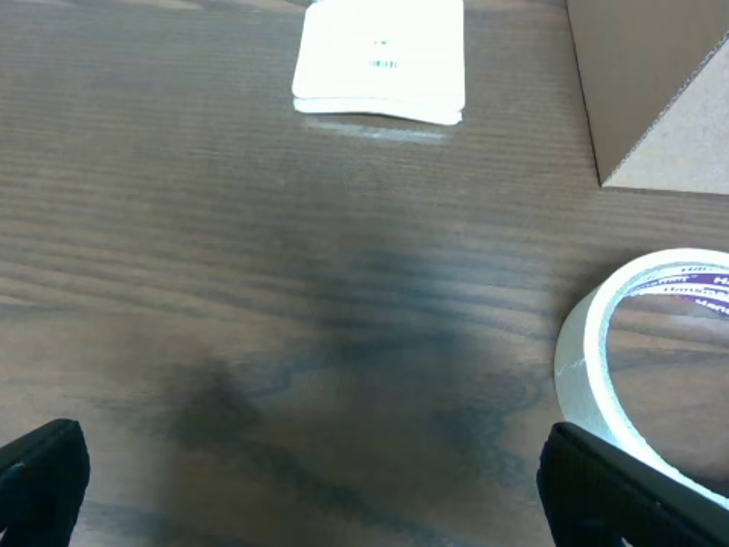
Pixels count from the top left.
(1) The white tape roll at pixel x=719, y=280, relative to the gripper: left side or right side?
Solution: Right
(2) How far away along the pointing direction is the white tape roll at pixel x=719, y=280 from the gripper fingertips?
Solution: About 8 cm
